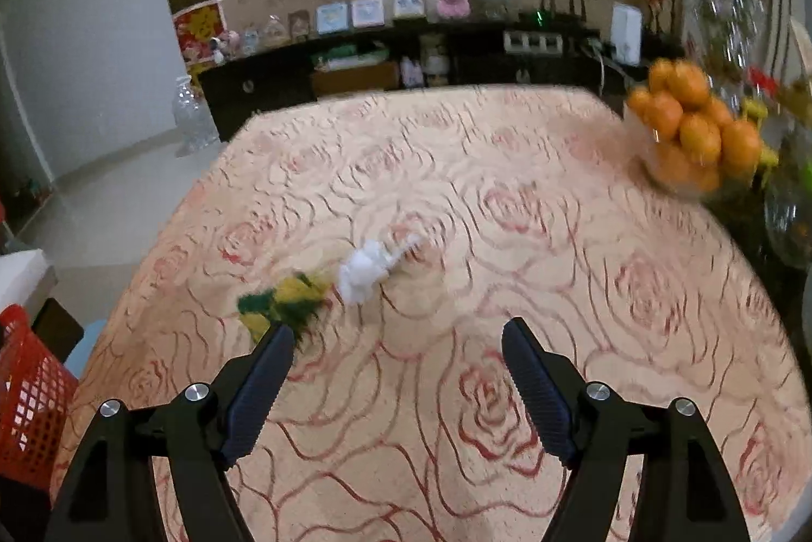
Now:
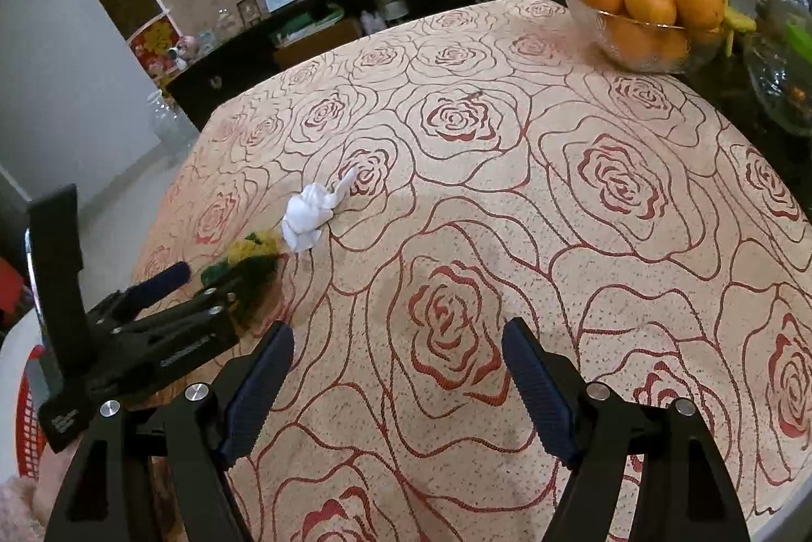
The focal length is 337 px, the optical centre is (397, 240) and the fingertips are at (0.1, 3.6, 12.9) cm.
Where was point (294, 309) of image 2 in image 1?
[338, 361]
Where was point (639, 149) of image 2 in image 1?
[664, 271]
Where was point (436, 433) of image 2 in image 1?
[475, 497]
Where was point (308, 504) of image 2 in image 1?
out of view
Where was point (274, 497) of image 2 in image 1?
[294, 541]
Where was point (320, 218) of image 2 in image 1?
[379, 277]
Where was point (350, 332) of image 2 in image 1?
[398, 395]
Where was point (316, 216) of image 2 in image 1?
[377, 274]
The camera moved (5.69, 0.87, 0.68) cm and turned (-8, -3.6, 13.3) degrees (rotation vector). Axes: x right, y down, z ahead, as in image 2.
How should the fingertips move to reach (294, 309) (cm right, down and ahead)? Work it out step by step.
Match in image 1: (338, 361)
Lens distortion: small
Without the rotation = (338, 361) rotated by (8, 3.6, -13.3) degrees = (384, 317)
Disparity in x = 384 − 294 = 90 px
Pixels from centre = 384 − 397 = -13 px
Depth = (focal length × move right − pixels from centre × move ahead) / disparity = (337 × 5.69 − (-13) × 0.68) / 90 = (1917.53 − (-8.84)) / 90 = 1926.37 / 90 = 21.4 cm
Right of the camera ≈ -6.9 cm
Down from the camera ≈ 4.5 cm
Offset = (right, down, depth) − fingertips = (-6.9, 4.5, 21.4) − (0.1, 3.6, 12.9) = (-7.0, 0.9, 8.5) cm
Between the fingers? no
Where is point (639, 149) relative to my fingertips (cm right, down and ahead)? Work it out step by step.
Match in image 1: (664, 271)
Lens distortion: too large to triangulate
Depth by eye ≈ 18.8 cm
Right of the camera ≈ 17.2 cm
Down from the camera ≈ -6.5 cm
Offset = (right, down, depth) − fingertips = (17.2, -6.5, 18.8) − (0.1, 3.6, 12.9) = (17.1, -10.1, 5.9) cm
Between the fingers? no
